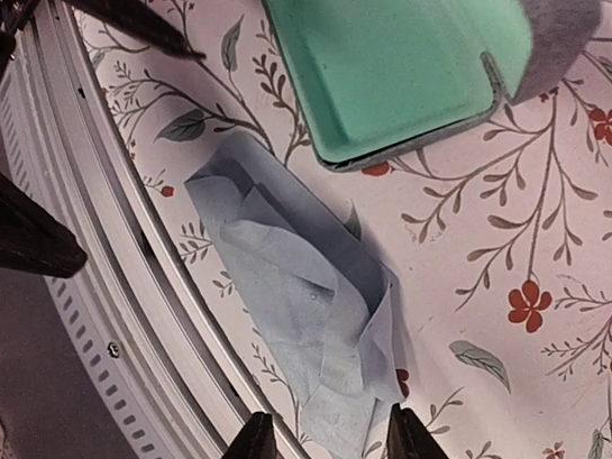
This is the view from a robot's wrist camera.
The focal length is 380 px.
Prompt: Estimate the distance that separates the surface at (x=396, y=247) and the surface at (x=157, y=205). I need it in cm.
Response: about 12.1 cm

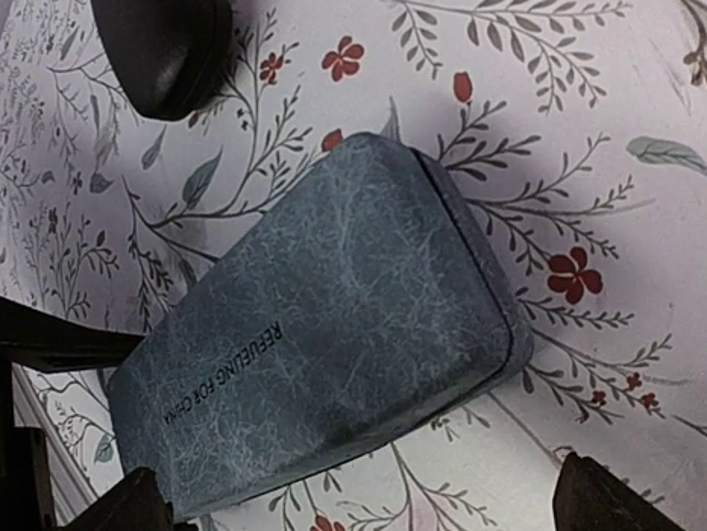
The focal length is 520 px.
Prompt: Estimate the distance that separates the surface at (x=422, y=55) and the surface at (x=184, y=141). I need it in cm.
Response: about 12.1 cm

